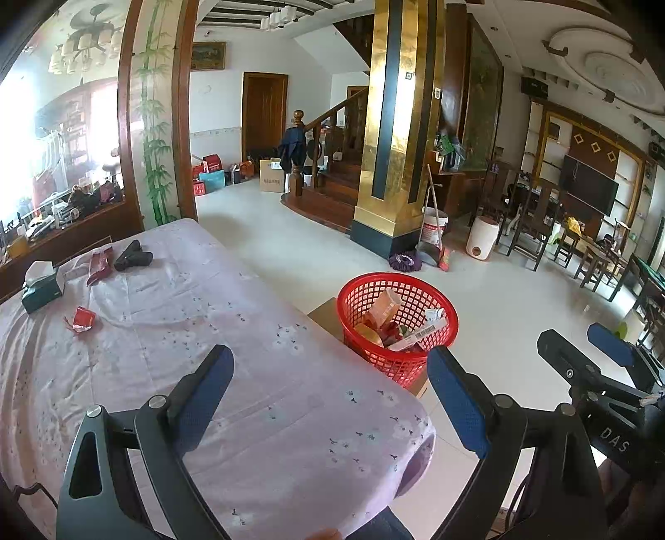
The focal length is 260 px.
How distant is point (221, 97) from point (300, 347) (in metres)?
4.848

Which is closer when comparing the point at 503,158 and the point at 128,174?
the point at 128,174

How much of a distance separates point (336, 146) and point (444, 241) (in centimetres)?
198.8

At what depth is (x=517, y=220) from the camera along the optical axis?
281.2 cm

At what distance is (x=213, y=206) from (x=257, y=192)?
0.749 metres

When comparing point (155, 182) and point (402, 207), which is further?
point (402, 207)

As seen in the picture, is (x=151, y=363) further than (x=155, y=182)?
No

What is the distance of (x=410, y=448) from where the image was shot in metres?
0.234

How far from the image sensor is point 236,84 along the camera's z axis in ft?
11.205

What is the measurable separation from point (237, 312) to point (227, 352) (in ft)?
1.082

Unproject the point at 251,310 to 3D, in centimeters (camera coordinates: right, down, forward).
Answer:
(-13.5, 5.8, 41.7)

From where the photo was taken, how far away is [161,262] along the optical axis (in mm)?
534

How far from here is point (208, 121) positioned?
3.488 meters

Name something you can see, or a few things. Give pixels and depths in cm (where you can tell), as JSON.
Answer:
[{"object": "green tissue box", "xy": [42, 285]}, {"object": "dark red packet", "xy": [98, 265]}, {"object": "lilac tablecloth", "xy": [175, 332], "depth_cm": 36.5}, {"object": "crumpled red wrapper", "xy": [81, 319]}, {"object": "broom", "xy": [444, 259], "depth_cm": 211.7}, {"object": "gold pillar", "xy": [394, 136], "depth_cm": 167.5}]

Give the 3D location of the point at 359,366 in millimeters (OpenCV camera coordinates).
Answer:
(38, 122, 333)

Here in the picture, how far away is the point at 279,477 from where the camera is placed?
0.666ft

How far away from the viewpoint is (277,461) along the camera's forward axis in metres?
0.219

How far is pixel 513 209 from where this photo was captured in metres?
2.749
